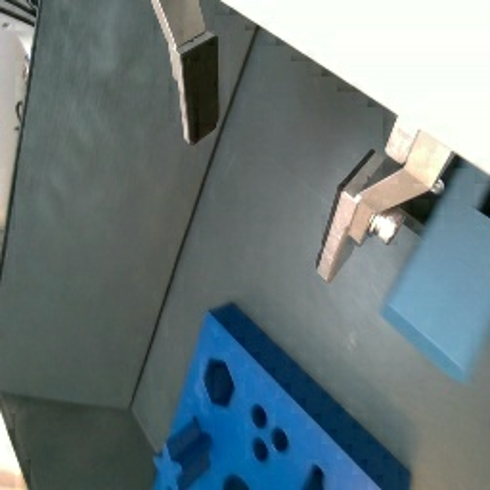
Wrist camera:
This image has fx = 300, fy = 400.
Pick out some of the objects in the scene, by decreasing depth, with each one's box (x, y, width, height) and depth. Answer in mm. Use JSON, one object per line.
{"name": "blue board with holes", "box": [155, 304, 255, 186], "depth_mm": 316}
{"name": "light blue block", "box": [383, 163, 107, 218], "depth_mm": 177}

